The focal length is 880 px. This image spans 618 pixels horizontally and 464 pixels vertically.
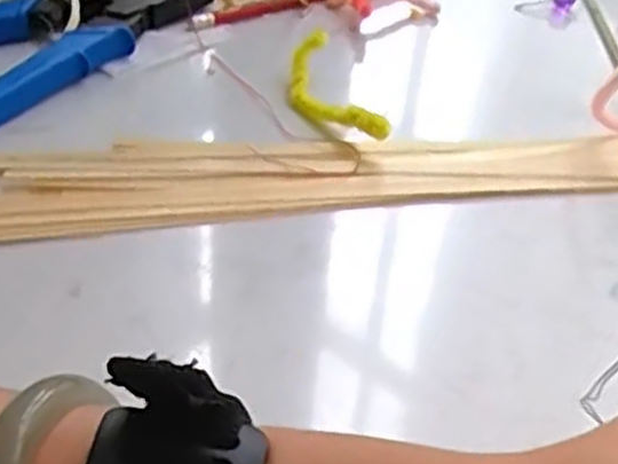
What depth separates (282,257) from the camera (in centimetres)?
95.3

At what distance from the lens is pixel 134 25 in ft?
1.584

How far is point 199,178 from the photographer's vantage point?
37.7cm

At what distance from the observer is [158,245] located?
87.6 centimetres

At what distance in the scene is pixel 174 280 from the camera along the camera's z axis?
911 mm

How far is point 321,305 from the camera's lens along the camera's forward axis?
0.986m

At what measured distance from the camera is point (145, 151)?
1.303 feet

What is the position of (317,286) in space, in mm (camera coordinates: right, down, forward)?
(5, 61, 978)

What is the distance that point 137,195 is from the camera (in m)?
0.366

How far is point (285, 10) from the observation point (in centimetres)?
53.5
